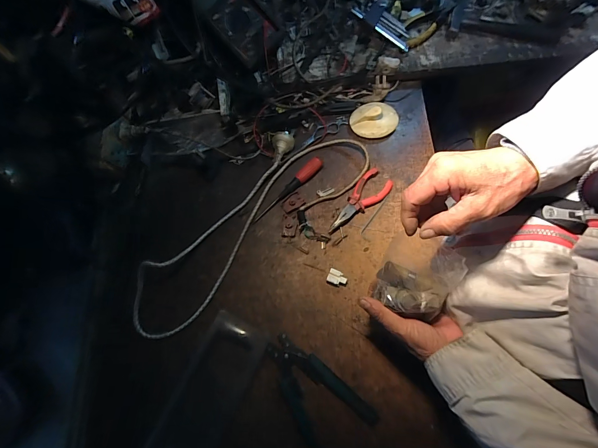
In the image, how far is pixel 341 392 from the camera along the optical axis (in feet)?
1.521

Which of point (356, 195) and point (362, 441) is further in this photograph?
point (356, 195)

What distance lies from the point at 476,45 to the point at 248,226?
0.566 meters

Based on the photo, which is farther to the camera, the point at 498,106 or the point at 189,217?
the point at 498,106

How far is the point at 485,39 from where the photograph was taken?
62.0 centimetres

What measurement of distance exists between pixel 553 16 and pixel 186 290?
0.829 m

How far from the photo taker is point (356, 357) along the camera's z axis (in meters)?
0.478

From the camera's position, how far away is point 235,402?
454 mm

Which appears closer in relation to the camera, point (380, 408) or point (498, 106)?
point (380, 408)

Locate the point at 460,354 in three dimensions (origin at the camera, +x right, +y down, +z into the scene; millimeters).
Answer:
(176, 143, 345)

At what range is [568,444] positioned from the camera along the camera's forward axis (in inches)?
10.85

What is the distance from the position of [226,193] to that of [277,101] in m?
0.194

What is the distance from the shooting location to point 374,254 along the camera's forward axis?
1.746 feet

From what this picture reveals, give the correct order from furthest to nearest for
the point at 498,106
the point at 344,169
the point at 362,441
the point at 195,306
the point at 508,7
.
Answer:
the point at 498,106, the point at 508,7, the point at 344,169, the point at 195,306, the point at 362,441

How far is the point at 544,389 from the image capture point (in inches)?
11.96

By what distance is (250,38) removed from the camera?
583 mm

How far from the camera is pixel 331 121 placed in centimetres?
60.7

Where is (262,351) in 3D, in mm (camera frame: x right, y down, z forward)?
(-55, 191, 475)

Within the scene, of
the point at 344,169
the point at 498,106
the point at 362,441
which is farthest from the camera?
the point at 498,106

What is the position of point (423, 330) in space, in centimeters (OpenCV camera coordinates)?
(15.0, 12.9, 38.1)

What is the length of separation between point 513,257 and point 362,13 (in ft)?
1.708

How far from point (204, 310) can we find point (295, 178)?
10.46 inches

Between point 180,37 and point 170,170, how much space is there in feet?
0.783
